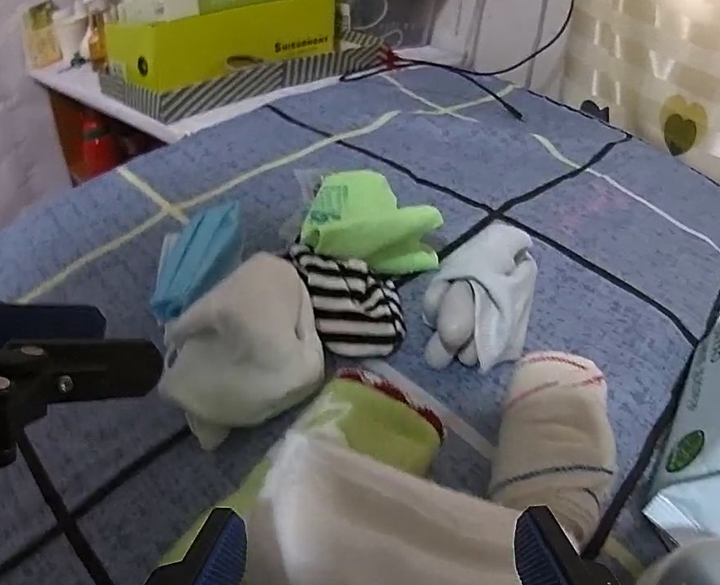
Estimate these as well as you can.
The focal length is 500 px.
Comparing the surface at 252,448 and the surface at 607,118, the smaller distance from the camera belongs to the surface at 252,448.
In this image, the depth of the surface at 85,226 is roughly 33 cm.
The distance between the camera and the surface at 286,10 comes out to 56 cm.
